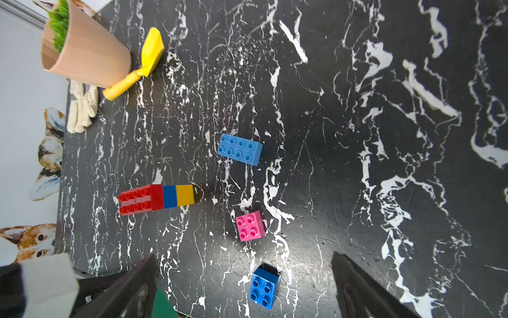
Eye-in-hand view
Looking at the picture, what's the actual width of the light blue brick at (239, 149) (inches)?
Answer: 1.2 in wide.
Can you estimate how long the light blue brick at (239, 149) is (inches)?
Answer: It's 2.6 in long.
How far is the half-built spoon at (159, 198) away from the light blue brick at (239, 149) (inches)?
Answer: Best guess: 4.9 in.
